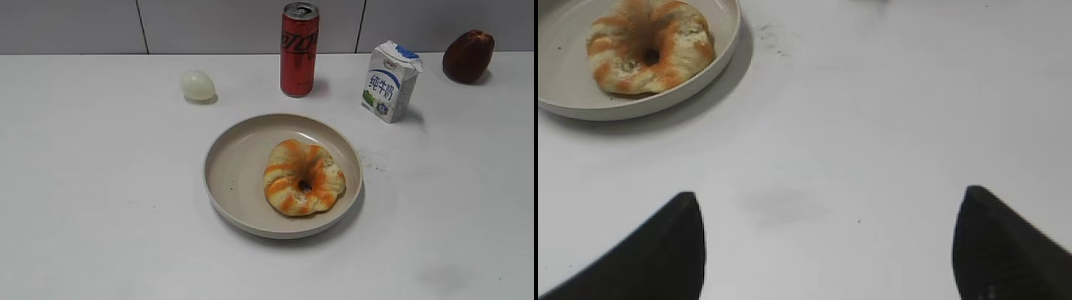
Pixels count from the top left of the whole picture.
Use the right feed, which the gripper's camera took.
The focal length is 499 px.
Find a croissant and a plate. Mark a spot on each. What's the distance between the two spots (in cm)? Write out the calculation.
Croissant: at (649, 39), depth ~ 45.1 cm
Plate: at (549, 13), depth ~ 47.9 cm
Offset across the image ~ 10.9 cm
Depth offset = 47.9 - 45.1 = 2.8 cm
Total distance = sqrt(offset across the image**2 + depth offset**2) = sqrt(10.9**2 + 2.8**2) = 11.3 cm
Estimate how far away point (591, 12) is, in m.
0.491
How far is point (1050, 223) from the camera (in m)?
0.342
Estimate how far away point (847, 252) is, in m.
0.339
